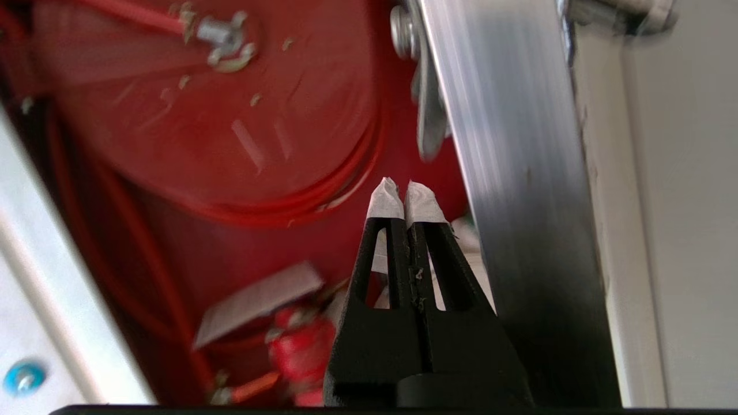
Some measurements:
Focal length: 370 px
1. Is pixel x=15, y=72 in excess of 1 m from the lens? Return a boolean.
False
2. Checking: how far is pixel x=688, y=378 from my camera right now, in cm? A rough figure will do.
Approximately 44 cm.
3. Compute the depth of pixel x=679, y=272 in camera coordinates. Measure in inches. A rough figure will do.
Estimated at 16 in.
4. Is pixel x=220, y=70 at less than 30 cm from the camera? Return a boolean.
False
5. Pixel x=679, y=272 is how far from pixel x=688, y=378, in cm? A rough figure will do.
Close to 14 cm.
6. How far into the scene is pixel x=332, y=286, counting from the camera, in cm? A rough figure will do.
I'd say 70 cm.
